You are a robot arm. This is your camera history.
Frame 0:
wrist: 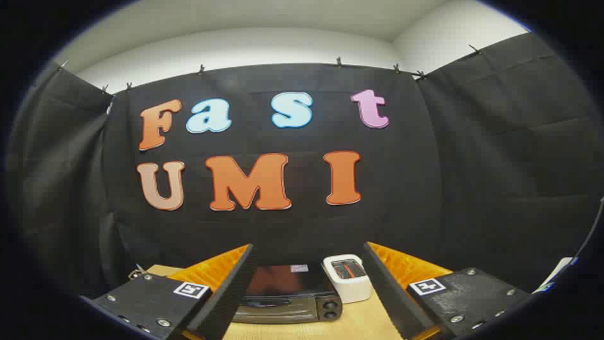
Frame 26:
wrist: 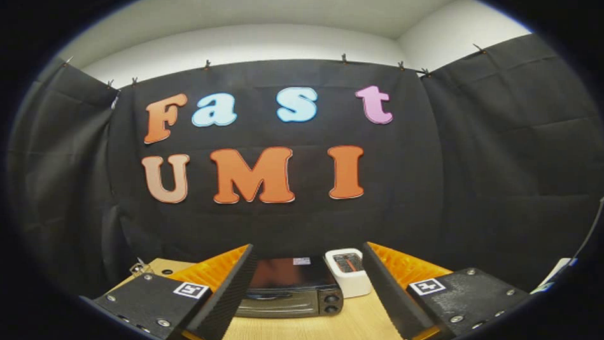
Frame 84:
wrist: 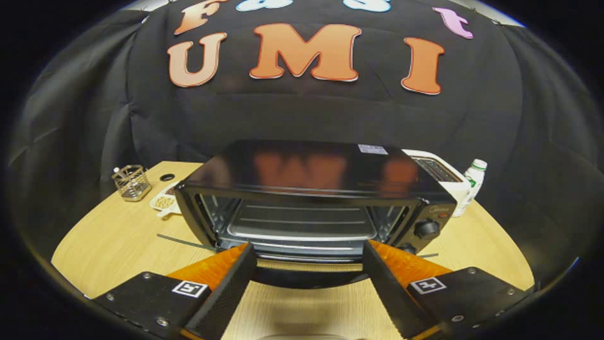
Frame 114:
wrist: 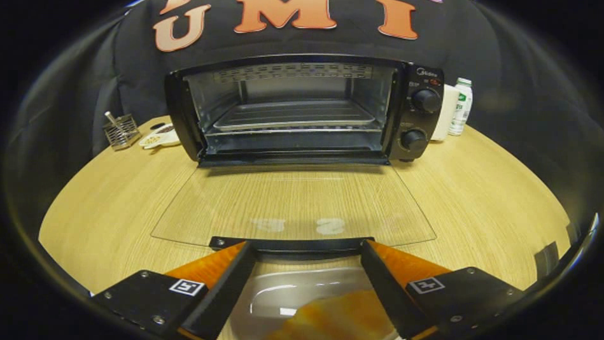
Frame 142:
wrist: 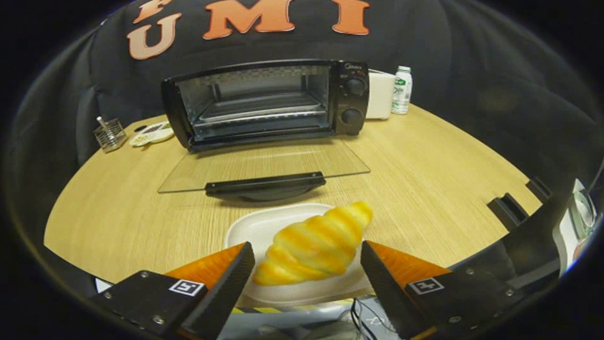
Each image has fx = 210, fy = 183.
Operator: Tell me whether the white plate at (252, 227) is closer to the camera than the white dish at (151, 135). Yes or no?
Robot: yes
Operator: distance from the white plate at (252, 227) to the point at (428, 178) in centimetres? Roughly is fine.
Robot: about 31cm
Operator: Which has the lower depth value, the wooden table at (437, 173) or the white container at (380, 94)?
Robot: the wooden table
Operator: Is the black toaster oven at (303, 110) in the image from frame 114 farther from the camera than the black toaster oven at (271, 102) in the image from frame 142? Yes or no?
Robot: no
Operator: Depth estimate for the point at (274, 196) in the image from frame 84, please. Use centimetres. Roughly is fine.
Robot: about 23cm
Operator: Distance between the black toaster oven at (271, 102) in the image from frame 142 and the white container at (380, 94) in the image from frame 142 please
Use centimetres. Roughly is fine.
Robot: about 27cm
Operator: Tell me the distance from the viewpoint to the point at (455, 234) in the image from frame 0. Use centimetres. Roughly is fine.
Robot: about 84cm
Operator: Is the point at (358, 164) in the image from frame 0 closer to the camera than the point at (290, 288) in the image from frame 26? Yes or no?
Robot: no
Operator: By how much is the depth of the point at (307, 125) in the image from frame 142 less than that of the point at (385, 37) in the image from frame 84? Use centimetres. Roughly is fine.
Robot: 14cm
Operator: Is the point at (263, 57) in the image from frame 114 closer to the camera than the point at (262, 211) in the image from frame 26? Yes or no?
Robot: yes
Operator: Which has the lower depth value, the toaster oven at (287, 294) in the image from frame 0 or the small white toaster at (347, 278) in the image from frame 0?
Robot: the toaster oven
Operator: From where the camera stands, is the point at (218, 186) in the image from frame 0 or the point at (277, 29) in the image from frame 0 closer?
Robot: the point at (218, 186) in the image from frame 0
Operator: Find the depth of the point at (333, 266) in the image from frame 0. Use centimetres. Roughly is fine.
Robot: about 66cm
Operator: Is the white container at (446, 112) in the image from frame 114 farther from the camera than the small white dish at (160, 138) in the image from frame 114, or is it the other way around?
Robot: the small white dish
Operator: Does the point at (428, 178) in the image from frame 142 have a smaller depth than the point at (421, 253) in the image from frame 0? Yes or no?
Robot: yes
